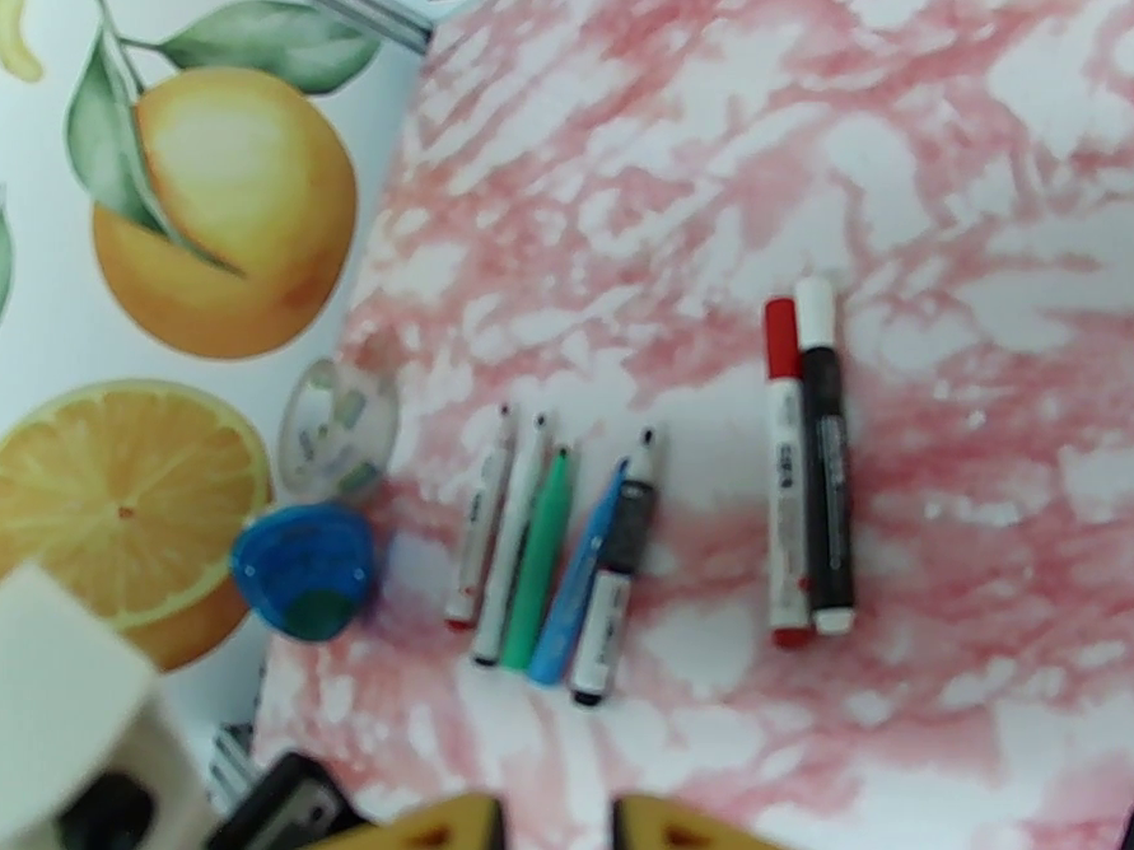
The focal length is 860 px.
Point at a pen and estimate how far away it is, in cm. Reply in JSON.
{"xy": [633, 517], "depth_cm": 38.5}
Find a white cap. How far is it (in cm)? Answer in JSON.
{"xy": [813, 294], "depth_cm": 34.1}
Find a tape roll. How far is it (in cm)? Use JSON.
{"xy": [339, 430], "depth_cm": 58.2}
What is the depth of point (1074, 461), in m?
0.25
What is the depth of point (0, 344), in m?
0.59
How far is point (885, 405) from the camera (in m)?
0.31
